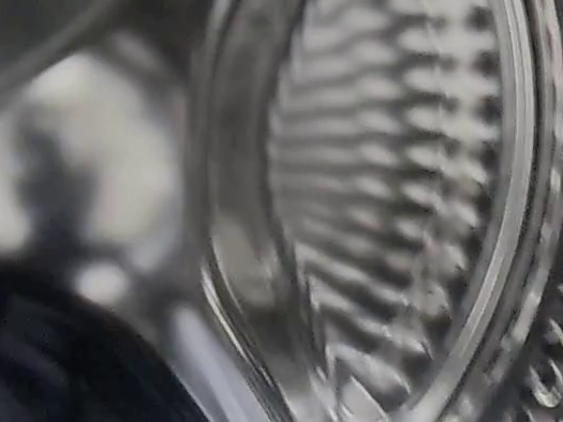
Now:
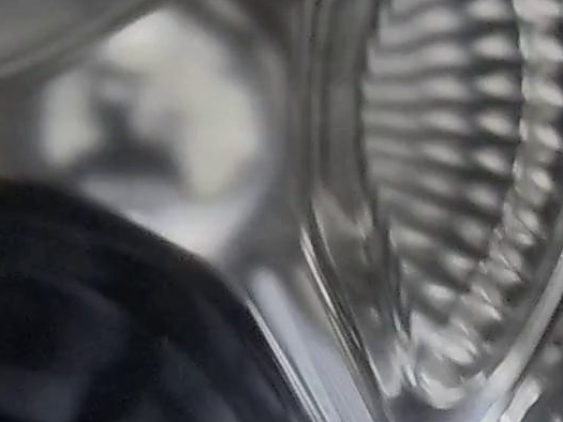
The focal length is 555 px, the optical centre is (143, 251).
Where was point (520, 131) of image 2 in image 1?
[446, 165]
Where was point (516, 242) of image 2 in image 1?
[440, 276]
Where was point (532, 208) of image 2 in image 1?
[458, 241]
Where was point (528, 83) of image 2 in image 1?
[453, 117]
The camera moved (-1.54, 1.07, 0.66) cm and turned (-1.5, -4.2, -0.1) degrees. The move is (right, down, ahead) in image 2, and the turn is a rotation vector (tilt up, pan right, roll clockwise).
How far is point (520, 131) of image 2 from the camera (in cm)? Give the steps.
Same point in image 1: (446, 165)
Lens distortion: too large to triangulate
Depth ≈ 23.5 cm
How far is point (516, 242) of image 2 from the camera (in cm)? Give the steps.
Same point in image 1: (440, 276)
Lens distortion: too large to triangulate
Depth ≈ 24.5 cm
